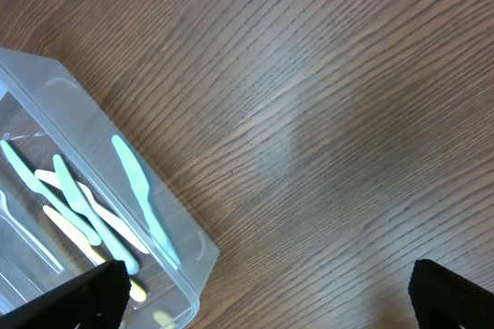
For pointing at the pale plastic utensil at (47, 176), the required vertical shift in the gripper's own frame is down.
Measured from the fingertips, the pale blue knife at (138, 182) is 0.283 metres away.
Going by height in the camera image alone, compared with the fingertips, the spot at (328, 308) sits lower.
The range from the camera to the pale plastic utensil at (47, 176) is 0.365 metres.
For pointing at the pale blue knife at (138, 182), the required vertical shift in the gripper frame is down.
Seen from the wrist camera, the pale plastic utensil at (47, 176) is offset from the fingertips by 0.273 metres left.
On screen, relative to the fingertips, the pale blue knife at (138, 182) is higher.
